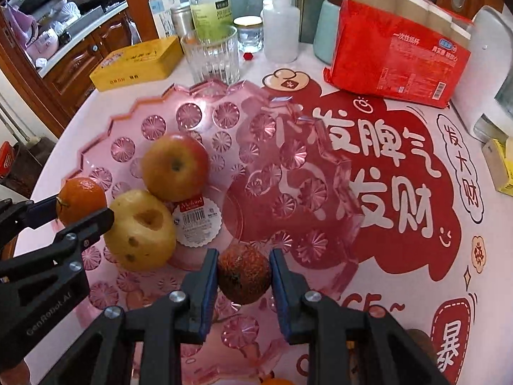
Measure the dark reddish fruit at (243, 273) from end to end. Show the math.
Actual size ~ 3.0 cm
Edges: (222, 252), (263, 294)
Size in pixels = sqrt((263 - 222)**2 + (294 - 252)**2) = 59 px
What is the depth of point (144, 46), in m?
0.325
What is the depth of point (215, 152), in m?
0.231
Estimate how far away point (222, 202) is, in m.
0.221
